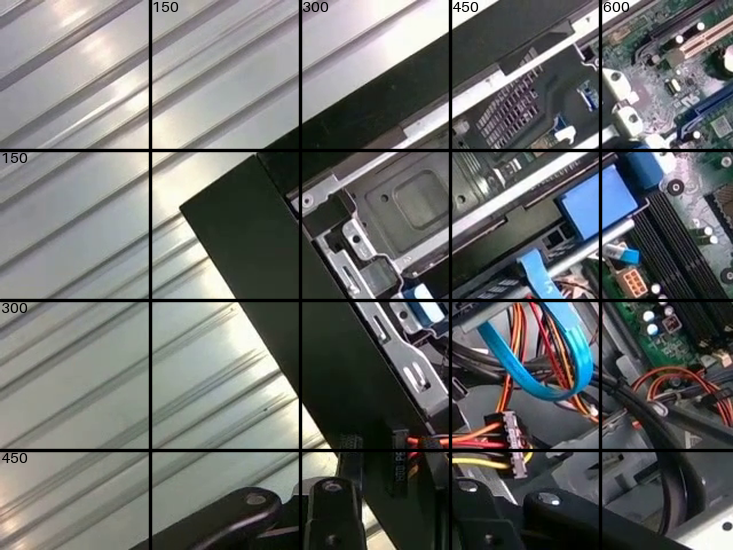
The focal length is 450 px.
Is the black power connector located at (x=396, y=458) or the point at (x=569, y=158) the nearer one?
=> The black power connector located at (x=396, y=458), by the look of it.
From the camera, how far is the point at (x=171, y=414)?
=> It's roughly 34.5 centimeters from the lens.
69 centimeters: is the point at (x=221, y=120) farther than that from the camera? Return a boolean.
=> False
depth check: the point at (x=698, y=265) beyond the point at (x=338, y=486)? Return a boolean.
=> True
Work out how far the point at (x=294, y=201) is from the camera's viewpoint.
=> Roughly 17.4 centimeters.
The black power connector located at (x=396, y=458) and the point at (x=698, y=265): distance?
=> Approximately 28.5 centimeters.
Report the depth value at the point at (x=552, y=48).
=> Its depth is about 17.3 centimeters.
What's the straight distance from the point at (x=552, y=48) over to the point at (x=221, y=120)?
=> roughly 25.0 centimeters
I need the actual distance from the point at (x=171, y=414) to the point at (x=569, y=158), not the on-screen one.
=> Roughly 32.2 centimeters.
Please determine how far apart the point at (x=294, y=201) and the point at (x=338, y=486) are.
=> Looks like 10.5 centimeters.
